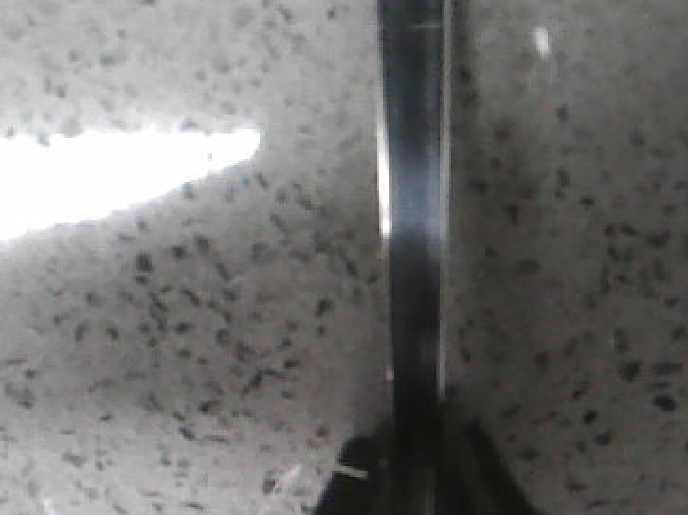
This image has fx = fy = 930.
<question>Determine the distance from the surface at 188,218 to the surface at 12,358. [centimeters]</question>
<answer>2.9 cm.</answer>
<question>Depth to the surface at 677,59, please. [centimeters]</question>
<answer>10.4 cm.</answer>
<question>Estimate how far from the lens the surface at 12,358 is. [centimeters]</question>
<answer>11.9 cm.</answer>
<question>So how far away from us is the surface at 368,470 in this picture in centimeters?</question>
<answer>10.4 cm.</answer>
